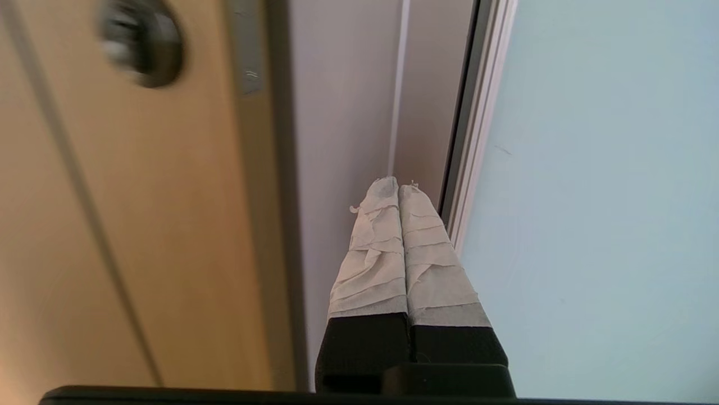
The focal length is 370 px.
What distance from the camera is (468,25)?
0.841ft

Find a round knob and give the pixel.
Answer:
(140, 41)

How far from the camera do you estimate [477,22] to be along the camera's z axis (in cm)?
25.4

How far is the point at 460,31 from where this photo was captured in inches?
10.22

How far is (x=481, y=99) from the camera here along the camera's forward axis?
28.3 centimetres
